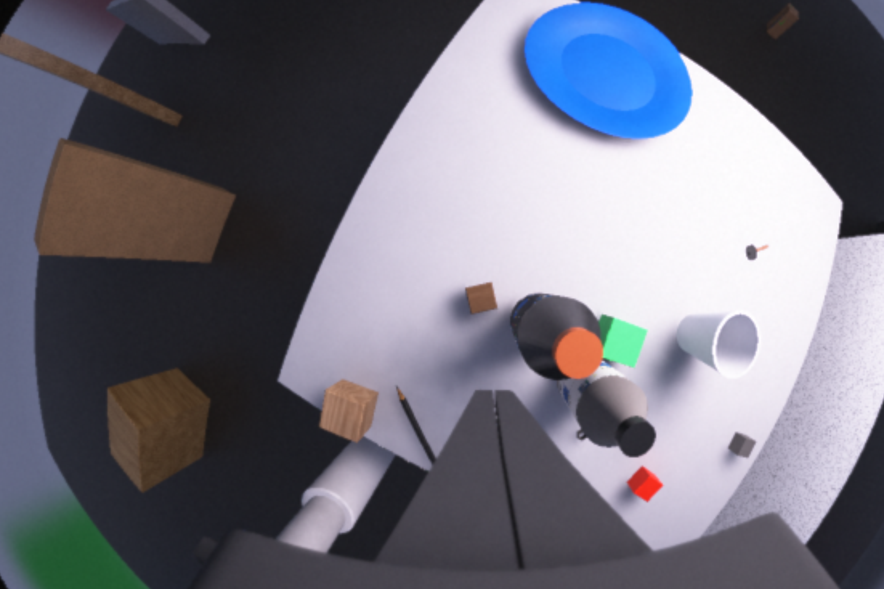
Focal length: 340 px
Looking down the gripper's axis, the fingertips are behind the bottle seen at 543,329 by 10.2 centimetres.
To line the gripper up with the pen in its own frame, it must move 17.9 centimetres down.
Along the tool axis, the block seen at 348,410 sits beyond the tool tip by 20.1 centimetres.
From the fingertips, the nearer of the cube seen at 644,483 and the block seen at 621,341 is the block.
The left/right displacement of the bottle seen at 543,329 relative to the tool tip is 4.0 centimetres to the right.
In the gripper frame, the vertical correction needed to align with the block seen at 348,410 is 13.8 centimetres down.
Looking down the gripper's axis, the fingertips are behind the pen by 23.3 centimetres.
